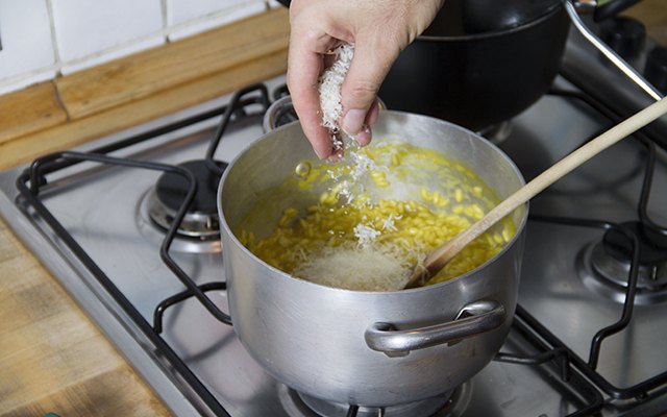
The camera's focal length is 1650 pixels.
> Does the width of the burner cap at pixel 199,204 exceed 10 centimetres? Answer in JSON.
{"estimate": false}
> Does the width of the saucepan at pixel 366,321 exceed 10 centimetres? Answer in JSON.
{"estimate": true}
> Give me the range from the camera to the burner cap at pixel 199,204. Give it in centimetres. Answer in JSON.
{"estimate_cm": 136}
> What's the biggest dimension of the yellow risotto at pixel 380,219? Give it in centimetres. Answer in JSON.
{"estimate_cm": 20}
